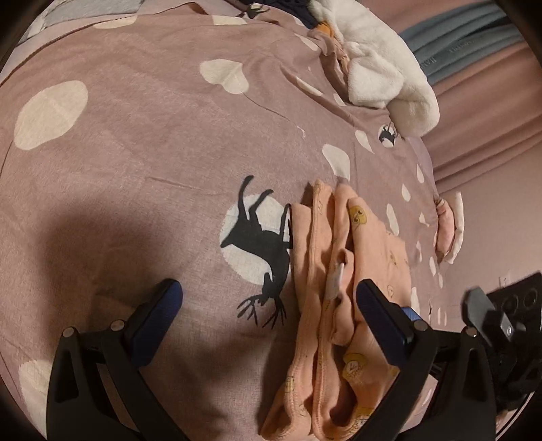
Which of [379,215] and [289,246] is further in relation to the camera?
[379,215]

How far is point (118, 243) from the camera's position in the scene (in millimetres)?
82

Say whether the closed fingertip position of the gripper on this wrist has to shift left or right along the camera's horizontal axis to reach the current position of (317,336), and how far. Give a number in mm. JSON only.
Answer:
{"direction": "right", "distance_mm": 30}

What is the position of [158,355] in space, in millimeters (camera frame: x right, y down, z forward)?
(-55, 65, 75)

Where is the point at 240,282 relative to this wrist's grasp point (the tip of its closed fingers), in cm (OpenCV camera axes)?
(-1.8, 0.1, -1.1)

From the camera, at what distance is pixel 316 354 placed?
0.113 metres

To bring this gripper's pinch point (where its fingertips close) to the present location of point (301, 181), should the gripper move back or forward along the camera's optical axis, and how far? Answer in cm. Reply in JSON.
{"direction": "forward", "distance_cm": 6.0}

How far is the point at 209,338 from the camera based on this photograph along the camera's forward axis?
95mm

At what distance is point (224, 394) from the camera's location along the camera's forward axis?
0.275ft

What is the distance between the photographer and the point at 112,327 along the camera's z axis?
5.7 centimetres

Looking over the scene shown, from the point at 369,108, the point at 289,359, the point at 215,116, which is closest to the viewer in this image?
the point at 289,359

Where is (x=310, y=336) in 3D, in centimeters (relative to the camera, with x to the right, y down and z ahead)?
(2.5, 7.3, 11.6)

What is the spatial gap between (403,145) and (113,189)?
0.687m

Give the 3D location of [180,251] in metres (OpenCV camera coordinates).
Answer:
(-0.049, 0.016, 0.103)

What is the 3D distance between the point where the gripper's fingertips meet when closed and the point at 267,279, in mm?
4

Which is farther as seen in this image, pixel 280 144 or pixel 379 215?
pixel 379 215

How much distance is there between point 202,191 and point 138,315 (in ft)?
0.270

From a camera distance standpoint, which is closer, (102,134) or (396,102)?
(102,134)

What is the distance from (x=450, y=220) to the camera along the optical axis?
58.4 centimetres

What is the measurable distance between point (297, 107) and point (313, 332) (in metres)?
0.255

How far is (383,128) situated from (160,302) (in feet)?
1.963

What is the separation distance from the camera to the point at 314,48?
321 mm

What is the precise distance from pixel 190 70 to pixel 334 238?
0.203m

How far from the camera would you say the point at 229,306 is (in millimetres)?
109

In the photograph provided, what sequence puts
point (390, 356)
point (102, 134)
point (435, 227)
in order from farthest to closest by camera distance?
1. point (435, 227)
2. point (102, 134)
3. point (390, 356)

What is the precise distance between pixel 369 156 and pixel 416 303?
316 mm

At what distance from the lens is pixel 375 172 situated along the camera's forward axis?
0.364m
